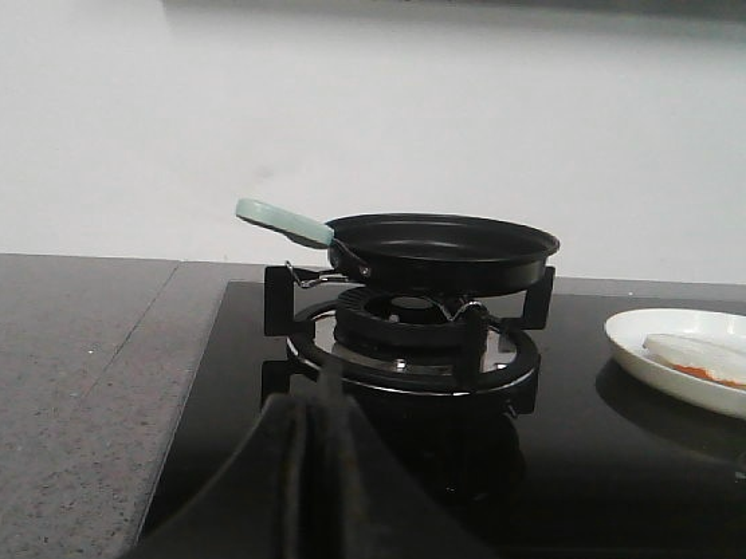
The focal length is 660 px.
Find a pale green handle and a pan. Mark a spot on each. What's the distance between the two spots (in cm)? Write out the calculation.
Pale green handle: pixel (306, 231), depth ~ 39.5 cm
Pan: pixel (455, 268), depth ~ 39.1 cm
Difference in the image plane ~ 9.1 cm
Depth difference = 39.5 - 39.1 = 0.4 cm
Straight-line distance = sqrt(difference in the image plane**2 + depth difference**2) = sqrt(9.1**2 + 0.4**2) = 9.1 cm
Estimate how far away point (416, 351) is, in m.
0.426
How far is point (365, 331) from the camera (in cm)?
43.8
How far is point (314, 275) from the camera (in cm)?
44.7
